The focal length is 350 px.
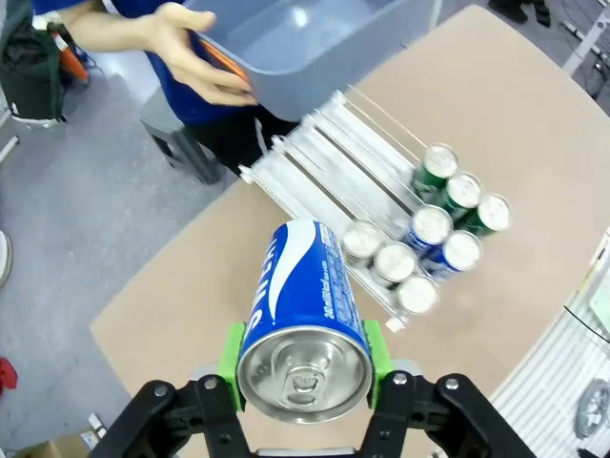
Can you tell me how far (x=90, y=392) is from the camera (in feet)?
4.510

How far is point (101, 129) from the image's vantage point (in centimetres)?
173.1

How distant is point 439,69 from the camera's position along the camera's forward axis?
0.631 meters

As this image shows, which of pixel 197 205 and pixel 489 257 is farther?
pixel 197 205

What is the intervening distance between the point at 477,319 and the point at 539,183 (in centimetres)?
29.4

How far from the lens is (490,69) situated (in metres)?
0.623

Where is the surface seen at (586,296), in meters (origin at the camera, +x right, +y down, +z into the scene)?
(0.674, 0.155, 0.619)

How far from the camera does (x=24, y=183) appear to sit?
1.710 m

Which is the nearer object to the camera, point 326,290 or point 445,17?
point 326,290

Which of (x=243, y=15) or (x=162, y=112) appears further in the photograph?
(x=162, y=112)

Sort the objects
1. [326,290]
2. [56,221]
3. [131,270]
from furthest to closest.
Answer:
[56,221] → [131,270] → [326,290]

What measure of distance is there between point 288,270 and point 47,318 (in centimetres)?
200.6

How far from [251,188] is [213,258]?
5.49 inches

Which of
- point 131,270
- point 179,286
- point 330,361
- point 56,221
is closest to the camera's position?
point 330,361

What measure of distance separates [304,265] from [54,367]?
2001 millimetres

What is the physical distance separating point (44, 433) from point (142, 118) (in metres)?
1.861

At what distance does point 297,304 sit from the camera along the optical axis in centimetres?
11.9

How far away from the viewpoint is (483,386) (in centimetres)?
49.0

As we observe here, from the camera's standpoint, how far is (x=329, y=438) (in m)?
0.497

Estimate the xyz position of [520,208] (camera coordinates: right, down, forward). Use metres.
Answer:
(0.397, -0.043, 0.550)

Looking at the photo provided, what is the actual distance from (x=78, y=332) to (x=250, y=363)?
1.833 m

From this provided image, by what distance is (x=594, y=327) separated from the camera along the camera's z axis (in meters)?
0.600

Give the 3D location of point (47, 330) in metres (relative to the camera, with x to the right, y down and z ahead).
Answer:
(-1.434, 0.547, 1.463)
